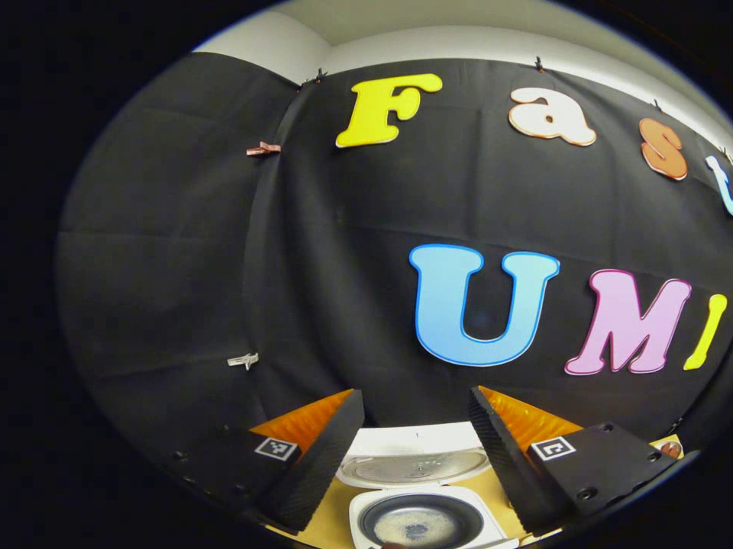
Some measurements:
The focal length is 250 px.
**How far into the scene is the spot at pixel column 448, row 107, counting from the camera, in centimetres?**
49.3 cm from the camera.

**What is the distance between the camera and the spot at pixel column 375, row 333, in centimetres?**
Depth: 56.7 cm.

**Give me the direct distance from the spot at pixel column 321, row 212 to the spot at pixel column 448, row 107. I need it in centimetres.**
The distance is about 48.1 cm.

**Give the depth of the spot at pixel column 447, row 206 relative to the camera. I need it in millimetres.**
The depth is 501 mm.

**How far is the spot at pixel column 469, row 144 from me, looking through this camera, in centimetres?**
Depth: 47.4 cm.

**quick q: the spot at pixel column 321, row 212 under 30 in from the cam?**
Yep.

